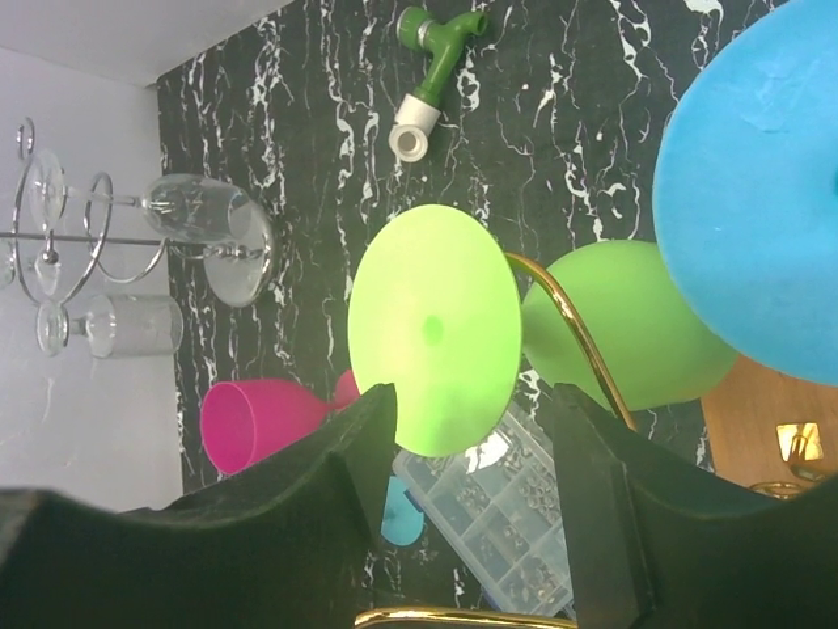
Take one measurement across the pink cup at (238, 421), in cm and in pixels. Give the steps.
Physical span ≈ 10.1 cm
Edge pixels: (203, 440), (303, 387)
Span in the image = √((303 - 203)² + (440 - 387)²) = 113 px
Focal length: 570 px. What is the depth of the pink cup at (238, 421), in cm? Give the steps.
Distance from the camera = focal length × physical span / span in the image = 570 × 10.1 / 113 = 50.9 cm
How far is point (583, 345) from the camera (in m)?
0.15
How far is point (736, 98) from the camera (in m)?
0.12
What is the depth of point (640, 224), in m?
0.46
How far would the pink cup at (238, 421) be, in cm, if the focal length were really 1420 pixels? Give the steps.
Distance from the camera = focal length × physical span / span in the image = 1420 × 10.1 / 113 = 126.9 cm
